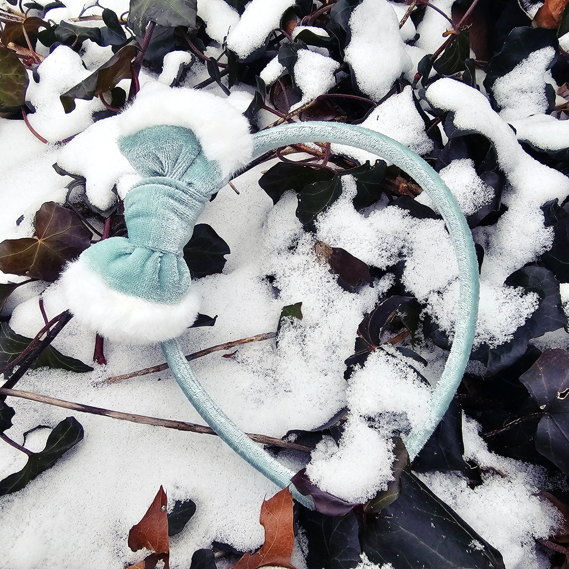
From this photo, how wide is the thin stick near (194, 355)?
Roughly 0.003 meters.
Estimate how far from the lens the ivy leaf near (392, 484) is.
Roughly 0.249 meters.
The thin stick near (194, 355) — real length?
Roughly 0.084 meters.
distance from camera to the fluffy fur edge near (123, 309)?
Roughly 0.231 meters.
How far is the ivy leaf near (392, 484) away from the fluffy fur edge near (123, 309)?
Roughly 0.125 meters.
